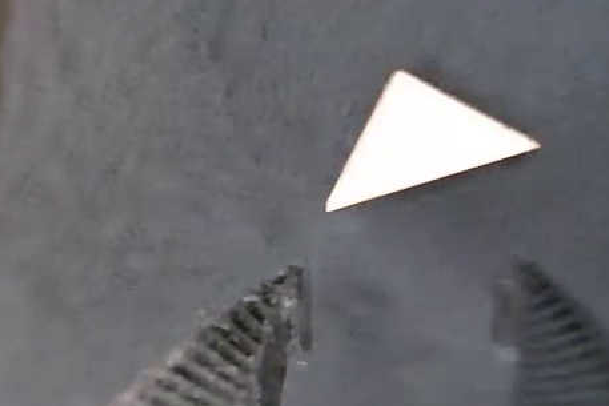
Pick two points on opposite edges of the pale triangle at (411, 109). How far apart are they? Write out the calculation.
Real span ≈ 2.7 cm
Opposite edges: (400, 71), (433, 180)
Span in the image = √((433 - 400)² + (180 - 71)²) = 114 px
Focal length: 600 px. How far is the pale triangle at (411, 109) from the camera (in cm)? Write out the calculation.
Distance = focal length · real span / span in the image = 600 · 2.7 / 114 = 14.2 cm
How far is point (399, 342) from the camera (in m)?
0.16
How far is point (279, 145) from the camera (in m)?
0.14
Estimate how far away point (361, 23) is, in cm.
13.1
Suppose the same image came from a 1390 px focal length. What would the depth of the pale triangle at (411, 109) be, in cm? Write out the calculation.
Distance = focal length · real span / span in the image = 1390 · 2.7 / 114 = 32.9 cm
